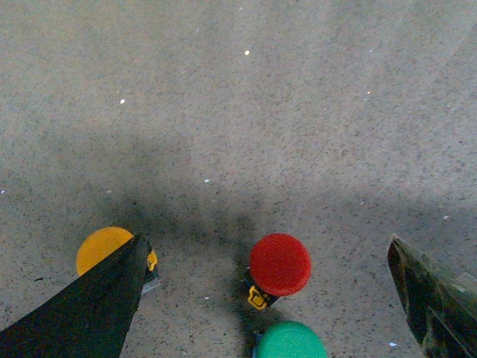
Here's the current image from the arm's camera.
After the wrist spins the camera half a turn around its viewing axis, where would the green button seen at x=291, y=342 be relative to the yellow button seen at x=100, y=248: left or right?
Answer: left
Suppose the image is cut down the middle and the two halves trade places. Would the yellow button seen at x=100, y=248 then sit in the right-hand half?
Answer: yes
